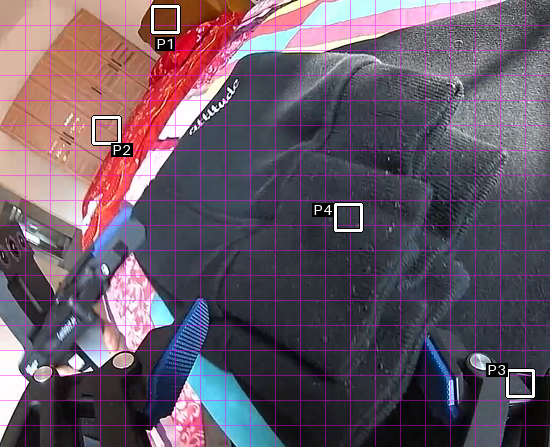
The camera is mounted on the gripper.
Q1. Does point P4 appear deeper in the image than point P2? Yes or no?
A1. No

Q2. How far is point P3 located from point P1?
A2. 314.6 cm

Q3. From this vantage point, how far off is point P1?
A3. 224.6 cm

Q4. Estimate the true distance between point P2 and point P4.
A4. 408.9 cm

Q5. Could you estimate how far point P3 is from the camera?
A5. 5.6 cm

